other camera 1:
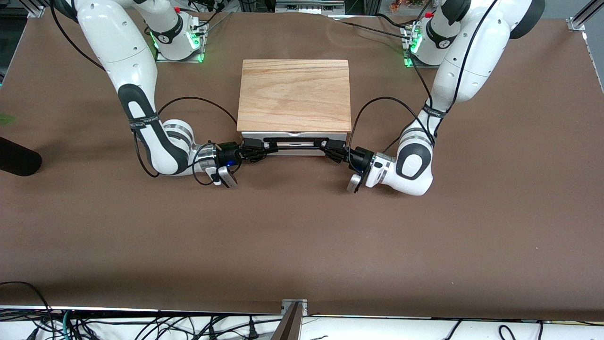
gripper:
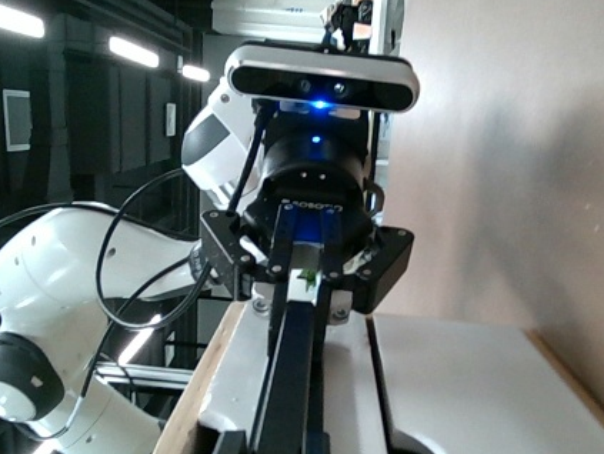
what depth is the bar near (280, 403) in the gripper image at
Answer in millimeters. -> Roughly 162mm
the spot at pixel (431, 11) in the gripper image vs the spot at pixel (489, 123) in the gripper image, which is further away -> The spot at pixel (431, 11) in the gripper image
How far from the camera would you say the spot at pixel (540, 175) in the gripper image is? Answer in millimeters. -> Roughly 391mm
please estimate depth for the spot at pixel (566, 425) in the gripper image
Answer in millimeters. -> Roughly 249mm
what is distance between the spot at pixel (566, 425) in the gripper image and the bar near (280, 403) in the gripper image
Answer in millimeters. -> Roughly 161mm
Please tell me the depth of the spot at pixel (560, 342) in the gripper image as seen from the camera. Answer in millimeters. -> Roughly 330mm
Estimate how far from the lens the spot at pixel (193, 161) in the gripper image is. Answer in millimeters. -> Roughly 444mm
